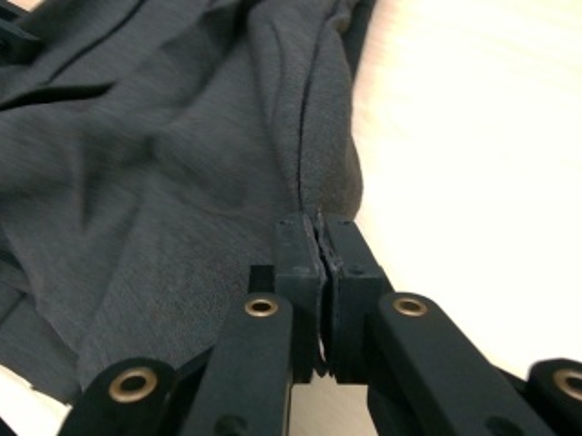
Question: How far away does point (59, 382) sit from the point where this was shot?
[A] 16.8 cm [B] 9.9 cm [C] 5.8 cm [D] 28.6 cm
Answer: [A]

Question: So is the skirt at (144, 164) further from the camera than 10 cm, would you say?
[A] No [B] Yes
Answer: [B]

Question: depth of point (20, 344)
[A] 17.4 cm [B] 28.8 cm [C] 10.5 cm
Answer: [A]

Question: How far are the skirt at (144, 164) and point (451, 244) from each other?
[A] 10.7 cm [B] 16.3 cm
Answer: [B]

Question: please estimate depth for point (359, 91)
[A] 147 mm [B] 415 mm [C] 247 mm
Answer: [C]

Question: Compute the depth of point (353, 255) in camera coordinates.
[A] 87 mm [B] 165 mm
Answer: [A]

